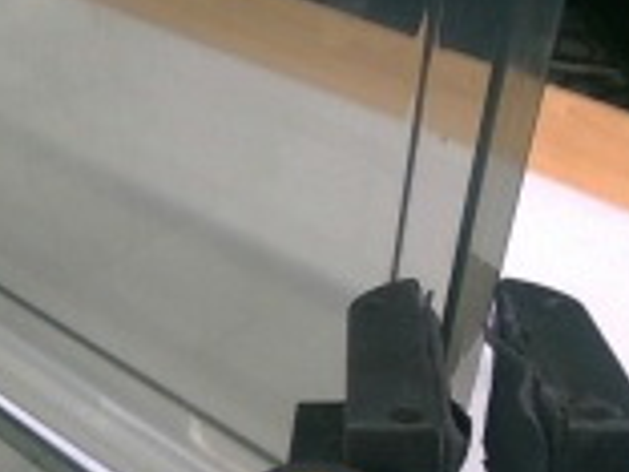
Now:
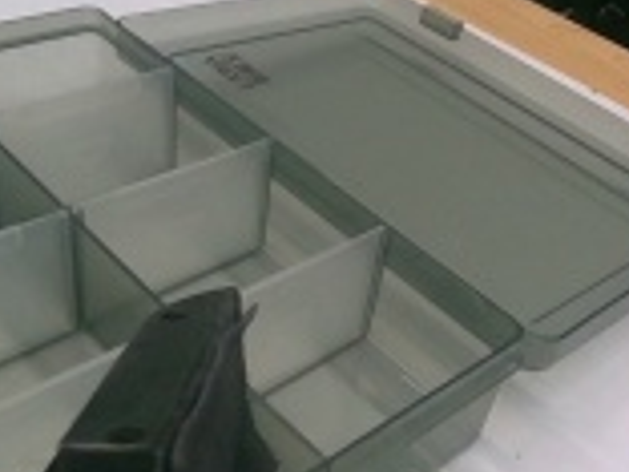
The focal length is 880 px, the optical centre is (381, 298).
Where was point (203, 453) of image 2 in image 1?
on the gripper
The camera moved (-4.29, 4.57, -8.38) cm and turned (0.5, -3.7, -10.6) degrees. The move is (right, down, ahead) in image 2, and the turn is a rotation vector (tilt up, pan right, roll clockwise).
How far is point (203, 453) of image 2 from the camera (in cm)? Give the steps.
In image 1: it moves with the camera, so can't triangulate
Depth ≈ 7.7 cm
